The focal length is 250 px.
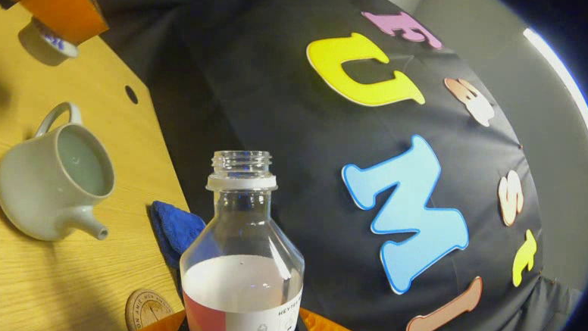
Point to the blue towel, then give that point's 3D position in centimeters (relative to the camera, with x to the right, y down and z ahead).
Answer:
(173,229), at (-16.1, 9.7, 28.8)

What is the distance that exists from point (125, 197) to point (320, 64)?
63.2 centimetres

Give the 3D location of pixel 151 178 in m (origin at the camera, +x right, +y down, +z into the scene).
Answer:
(-0.246, 0.018, 0.370)

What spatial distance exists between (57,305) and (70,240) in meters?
0.071

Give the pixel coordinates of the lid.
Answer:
(50, 41)

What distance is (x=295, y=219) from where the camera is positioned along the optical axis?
1.695ft

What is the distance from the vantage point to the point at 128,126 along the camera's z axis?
1.245 ft

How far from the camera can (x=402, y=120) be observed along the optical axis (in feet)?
2.116

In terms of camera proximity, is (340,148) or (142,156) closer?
(142,156)

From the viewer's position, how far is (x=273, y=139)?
0.571m

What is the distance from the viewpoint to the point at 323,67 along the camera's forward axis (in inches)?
25.71

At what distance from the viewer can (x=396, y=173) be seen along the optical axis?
0.580m

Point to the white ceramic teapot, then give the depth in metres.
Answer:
(54, 182), 0.072 metres

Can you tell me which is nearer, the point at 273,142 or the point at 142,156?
the point at 142,156

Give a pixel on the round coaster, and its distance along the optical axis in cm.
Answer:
[148,310], 15.0 cm

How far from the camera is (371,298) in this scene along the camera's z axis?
46.7 centimetres

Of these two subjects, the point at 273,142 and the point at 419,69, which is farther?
the point at 419,69

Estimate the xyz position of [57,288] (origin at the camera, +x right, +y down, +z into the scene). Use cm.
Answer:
(-14.5, 8.2, 7.6)

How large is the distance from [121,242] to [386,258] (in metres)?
0.530

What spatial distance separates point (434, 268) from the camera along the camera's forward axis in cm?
50.2

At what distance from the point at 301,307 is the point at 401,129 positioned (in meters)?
0.576

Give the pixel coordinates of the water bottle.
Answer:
[242,304]
